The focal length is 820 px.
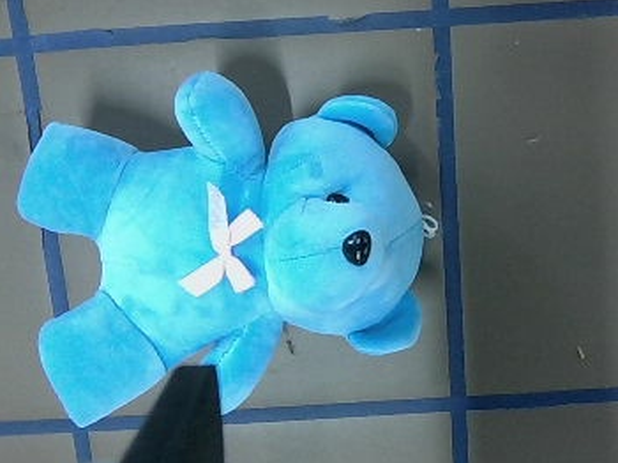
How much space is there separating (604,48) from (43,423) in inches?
15.88

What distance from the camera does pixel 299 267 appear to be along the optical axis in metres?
0.412

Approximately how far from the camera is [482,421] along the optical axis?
19.57 inches

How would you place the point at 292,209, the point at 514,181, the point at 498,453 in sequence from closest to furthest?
1. the point at 292,209
2. the point at 514,181
3. the point at 498,453

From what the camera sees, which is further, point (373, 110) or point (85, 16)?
point (85, 16)

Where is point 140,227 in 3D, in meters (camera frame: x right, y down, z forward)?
(-0.087, -0.003, 0.439)

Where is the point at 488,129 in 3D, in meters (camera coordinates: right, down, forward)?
(0.103, -0.058, 0.461)

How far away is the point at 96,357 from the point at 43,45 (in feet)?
0.591

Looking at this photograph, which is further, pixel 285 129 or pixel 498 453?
pixel 498 453

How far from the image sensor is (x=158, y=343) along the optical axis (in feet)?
1.462

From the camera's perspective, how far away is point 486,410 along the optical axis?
1.625 feet

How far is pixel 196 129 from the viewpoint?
0.416 metres

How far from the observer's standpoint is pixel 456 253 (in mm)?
477

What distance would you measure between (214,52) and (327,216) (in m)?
0.127

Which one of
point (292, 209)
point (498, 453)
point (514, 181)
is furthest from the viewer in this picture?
point (498, 453)

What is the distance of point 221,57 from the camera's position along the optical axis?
1.537 ft

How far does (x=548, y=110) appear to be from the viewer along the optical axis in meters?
0.455

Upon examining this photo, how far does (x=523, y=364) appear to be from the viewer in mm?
487

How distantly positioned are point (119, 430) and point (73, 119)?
191 mm

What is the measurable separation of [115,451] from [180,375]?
1.346 feet

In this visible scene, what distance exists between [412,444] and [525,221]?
153mm

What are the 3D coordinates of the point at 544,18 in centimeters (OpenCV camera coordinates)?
(13.3, -12.0, 44.5)

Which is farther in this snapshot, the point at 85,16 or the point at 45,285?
the point at 45,285
